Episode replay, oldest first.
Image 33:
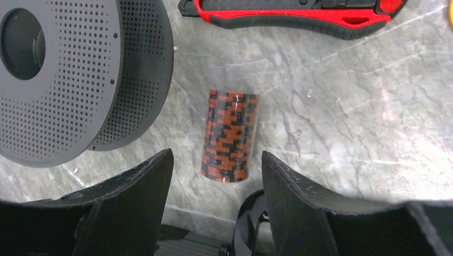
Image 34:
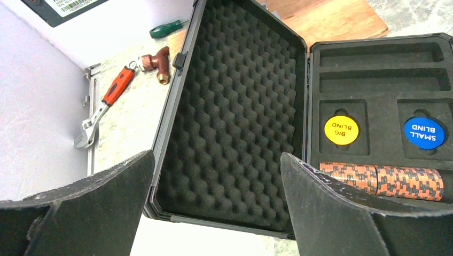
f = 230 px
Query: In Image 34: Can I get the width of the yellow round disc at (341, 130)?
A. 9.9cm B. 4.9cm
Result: B.
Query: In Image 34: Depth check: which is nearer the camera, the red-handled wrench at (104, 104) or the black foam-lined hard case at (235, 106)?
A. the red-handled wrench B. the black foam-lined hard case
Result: B.
